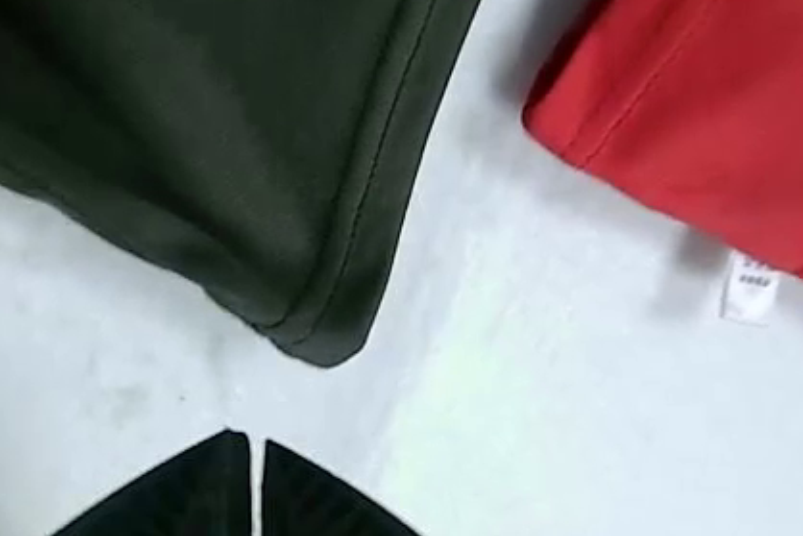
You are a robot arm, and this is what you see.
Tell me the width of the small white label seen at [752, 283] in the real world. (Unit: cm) 1.3 cm.
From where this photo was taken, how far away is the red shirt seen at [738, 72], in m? 0.181 m.
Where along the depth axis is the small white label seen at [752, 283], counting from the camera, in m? 0.212 m.
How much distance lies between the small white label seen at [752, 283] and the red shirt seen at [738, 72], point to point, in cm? 5.5 cm.
